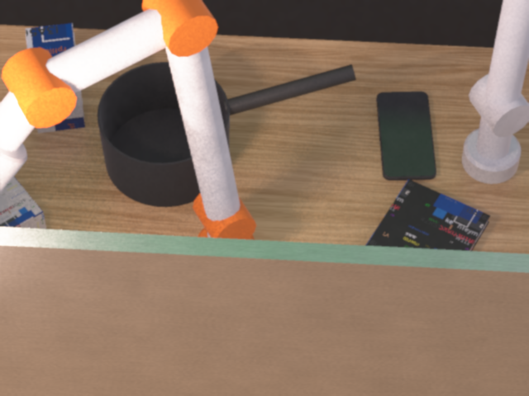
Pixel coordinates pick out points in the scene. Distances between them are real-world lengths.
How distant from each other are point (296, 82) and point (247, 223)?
8.80 inches

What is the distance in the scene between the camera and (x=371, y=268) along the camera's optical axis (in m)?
1.46

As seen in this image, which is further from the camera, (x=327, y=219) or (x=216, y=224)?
(x=327, y=219)

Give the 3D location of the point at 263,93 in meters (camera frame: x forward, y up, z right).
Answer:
(2.090, 0.134, -0.002)

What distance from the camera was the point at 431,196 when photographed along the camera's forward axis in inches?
82.77

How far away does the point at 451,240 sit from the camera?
2.06m

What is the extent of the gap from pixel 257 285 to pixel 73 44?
780 mm

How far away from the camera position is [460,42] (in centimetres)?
276.0

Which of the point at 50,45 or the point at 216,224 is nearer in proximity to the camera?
the point at 216,224

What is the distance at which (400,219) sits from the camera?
2081 mm

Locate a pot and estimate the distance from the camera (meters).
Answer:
(160, 132), 2.179 meters

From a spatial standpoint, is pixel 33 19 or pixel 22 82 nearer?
pixel 22 82

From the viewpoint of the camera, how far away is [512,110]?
2015 millimetres

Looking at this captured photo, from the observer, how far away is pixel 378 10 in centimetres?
270.7

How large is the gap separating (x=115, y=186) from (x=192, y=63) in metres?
0.47

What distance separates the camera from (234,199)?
6.364 ft

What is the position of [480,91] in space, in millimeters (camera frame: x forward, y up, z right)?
(2042, 133, 272)

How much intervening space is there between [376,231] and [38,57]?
0.59 metres
